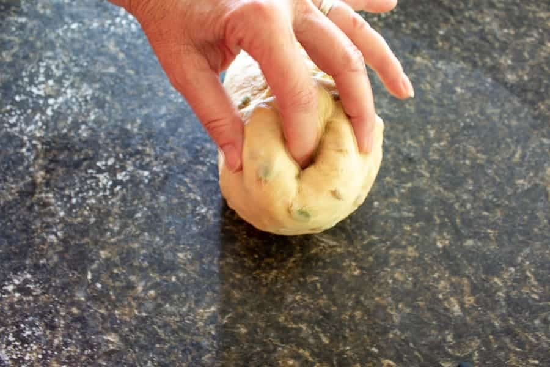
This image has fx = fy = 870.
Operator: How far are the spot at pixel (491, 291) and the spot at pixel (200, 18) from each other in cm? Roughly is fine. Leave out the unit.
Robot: 26
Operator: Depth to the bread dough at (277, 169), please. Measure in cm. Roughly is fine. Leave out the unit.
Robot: 51
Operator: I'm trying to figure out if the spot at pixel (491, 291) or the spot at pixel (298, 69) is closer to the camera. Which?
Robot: spot at pixel (298, 69)
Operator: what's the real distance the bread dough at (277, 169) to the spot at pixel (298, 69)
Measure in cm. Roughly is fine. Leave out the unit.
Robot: 7
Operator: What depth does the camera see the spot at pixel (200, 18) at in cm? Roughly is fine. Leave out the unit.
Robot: 48
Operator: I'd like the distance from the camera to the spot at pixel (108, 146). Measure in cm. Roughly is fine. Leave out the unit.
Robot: 62
